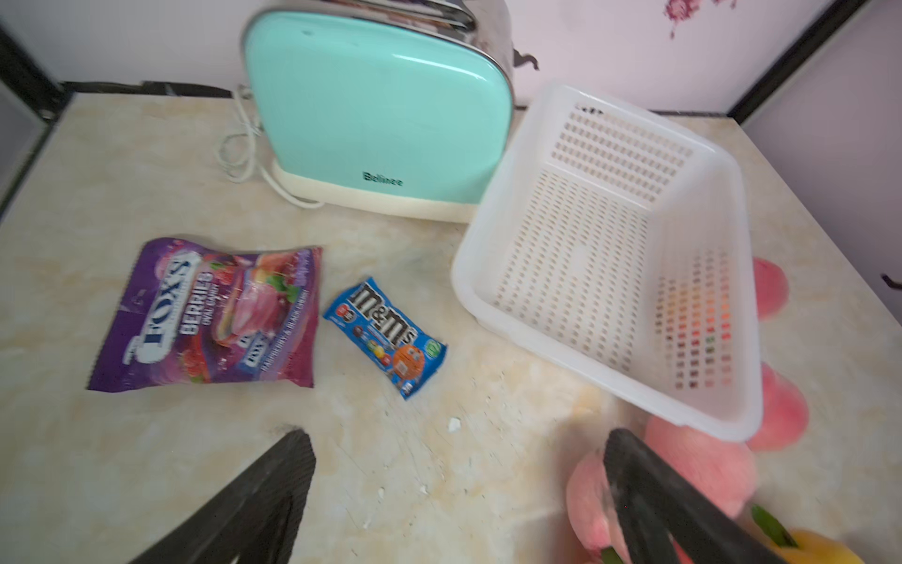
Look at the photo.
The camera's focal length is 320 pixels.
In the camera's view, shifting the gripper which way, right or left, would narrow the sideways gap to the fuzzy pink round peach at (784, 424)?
Right
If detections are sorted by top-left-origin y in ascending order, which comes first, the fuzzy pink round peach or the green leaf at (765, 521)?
The fuzzy pink round peach
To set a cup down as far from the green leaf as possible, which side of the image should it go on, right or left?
Left
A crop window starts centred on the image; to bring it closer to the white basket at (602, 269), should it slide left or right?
Right
